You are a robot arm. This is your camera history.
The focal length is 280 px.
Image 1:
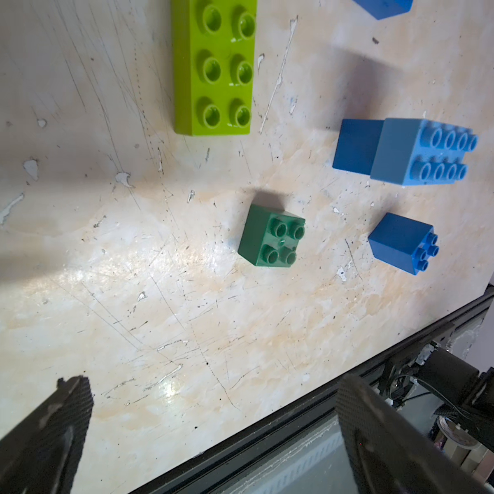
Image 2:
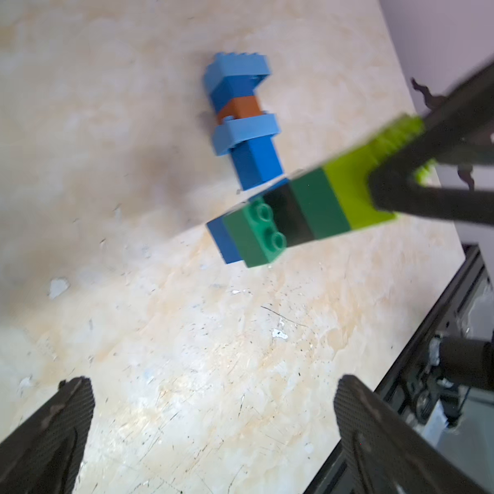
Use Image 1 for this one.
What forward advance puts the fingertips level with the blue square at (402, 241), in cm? 14.8 cm
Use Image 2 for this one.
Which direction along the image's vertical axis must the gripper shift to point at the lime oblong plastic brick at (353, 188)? up
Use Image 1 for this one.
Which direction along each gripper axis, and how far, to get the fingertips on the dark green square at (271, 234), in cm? 3.6 cm to the right; 1.6 cm up; 8.3 cm forward
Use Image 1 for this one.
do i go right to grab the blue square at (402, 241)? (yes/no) yes
